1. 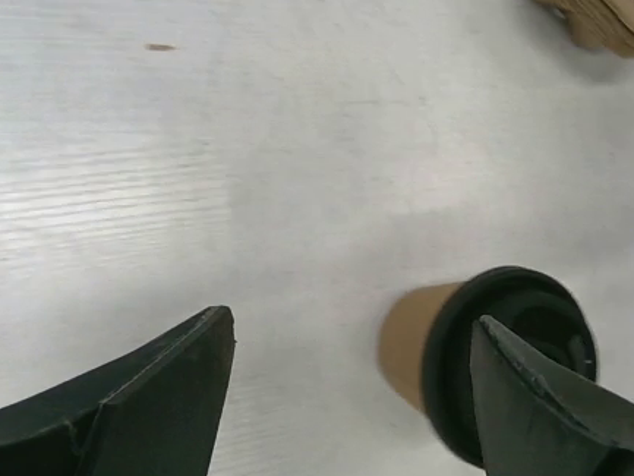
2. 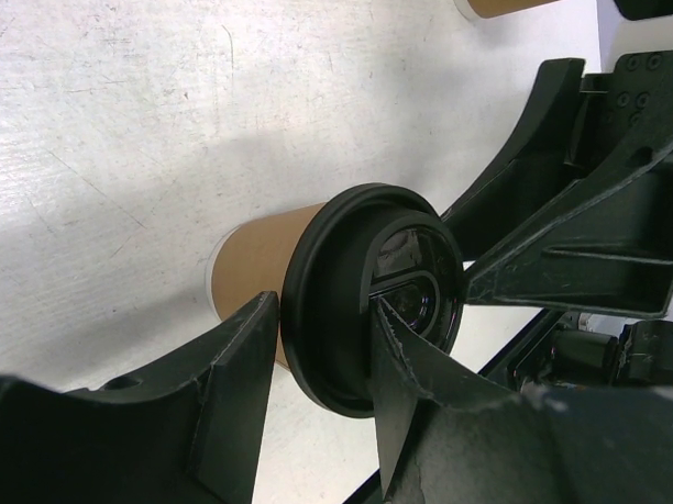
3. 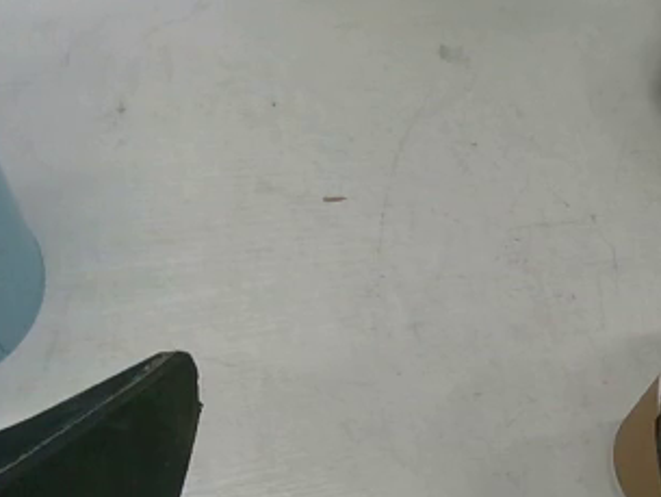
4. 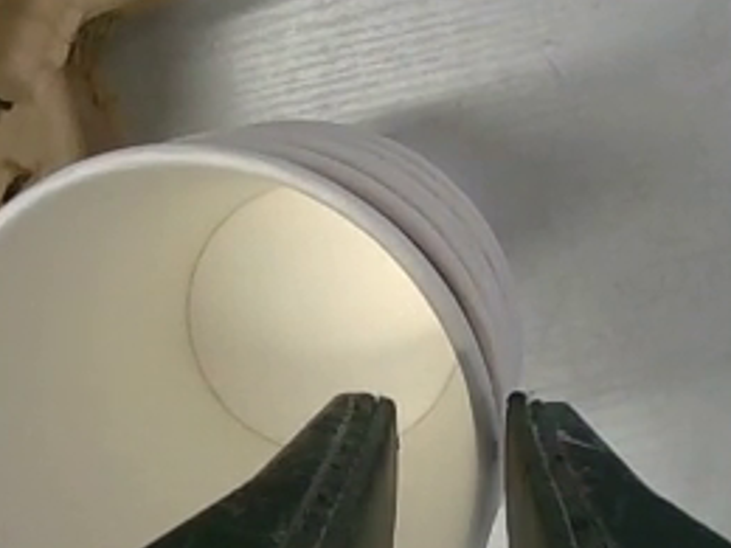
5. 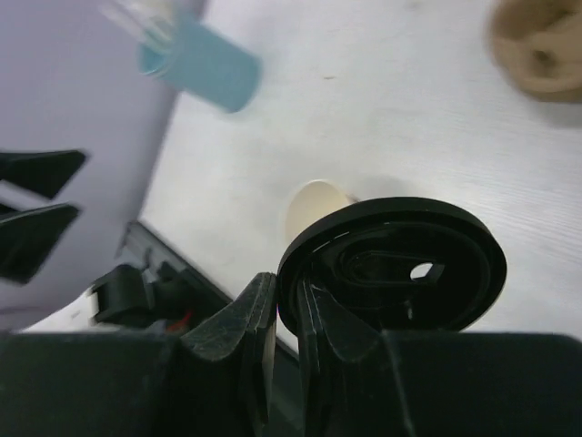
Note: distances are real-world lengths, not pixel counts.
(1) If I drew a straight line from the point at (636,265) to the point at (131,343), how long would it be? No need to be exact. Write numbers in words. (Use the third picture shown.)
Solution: Twenty-seven centimetres.
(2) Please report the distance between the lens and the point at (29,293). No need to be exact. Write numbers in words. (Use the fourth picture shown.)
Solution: Eighteen centimetres.
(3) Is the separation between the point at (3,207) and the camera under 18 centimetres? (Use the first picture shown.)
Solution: No.
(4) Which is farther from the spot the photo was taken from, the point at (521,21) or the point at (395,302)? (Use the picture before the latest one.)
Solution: The point at (521,21).
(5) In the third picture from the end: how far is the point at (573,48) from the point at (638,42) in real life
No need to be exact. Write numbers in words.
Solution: Five centimetres.
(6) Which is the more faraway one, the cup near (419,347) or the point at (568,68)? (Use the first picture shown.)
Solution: The point at (568,68).
